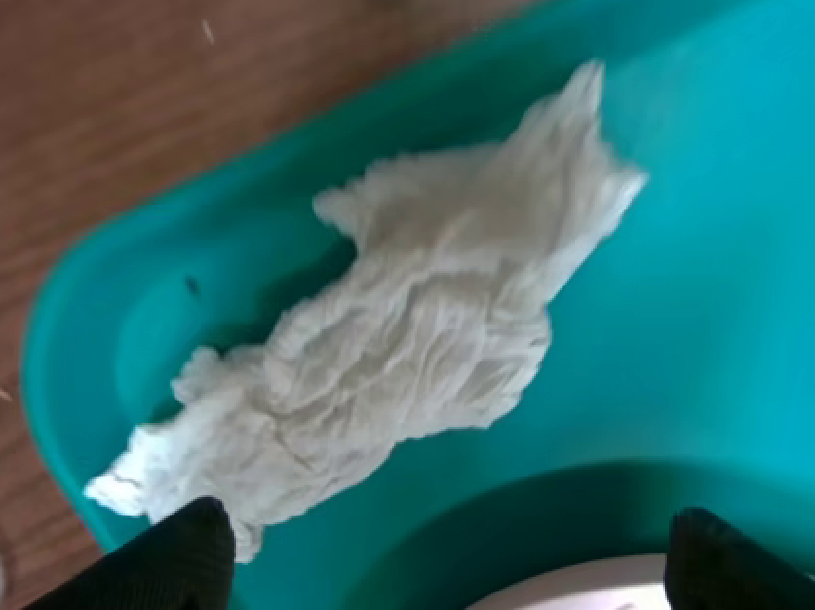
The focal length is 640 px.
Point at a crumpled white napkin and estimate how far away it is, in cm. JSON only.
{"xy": [410, 316], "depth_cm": 13.6}
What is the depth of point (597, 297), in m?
0.14
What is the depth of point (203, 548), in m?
0.09
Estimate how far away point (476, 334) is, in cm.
13.5
